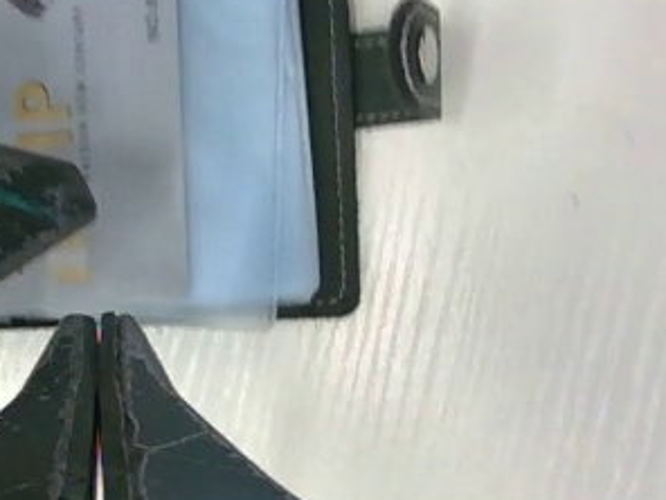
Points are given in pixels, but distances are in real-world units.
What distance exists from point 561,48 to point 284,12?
60 mm

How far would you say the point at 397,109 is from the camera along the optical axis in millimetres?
222

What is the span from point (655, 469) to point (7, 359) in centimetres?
14.6

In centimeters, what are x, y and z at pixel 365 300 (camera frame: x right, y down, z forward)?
(0.6, 1.1, 22.6)

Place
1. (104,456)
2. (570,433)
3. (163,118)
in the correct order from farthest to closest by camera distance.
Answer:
(570,433)
(163,118)
(104,456)

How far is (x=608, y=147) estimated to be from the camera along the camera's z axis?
227 millimetres

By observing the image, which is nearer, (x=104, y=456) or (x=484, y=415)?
(x=104, y=456)

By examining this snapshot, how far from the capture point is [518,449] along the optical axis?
0.763ft

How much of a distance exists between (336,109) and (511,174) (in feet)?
0.134

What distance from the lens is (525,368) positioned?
0.231 m

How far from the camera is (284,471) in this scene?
0.229 metres

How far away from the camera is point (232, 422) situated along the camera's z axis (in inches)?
8.92

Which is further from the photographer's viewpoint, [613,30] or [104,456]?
[613,30]

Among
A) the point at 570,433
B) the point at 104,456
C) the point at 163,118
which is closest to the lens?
the point at 104,456

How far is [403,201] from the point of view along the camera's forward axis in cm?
22.5

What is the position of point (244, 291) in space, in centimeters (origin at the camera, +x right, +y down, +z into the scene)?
(-2.0, 0.9, 21.7)

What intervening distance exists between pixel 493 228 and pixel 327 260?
37mm

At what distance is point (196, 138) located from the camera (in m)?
0.213

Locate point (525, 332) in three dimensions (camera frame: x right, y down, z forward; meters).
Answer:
(0.041, 0.018, 0.230)

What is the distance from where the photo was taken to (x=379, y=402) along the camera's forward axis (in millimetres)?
229

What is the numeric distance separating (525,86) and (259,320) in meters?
0.077
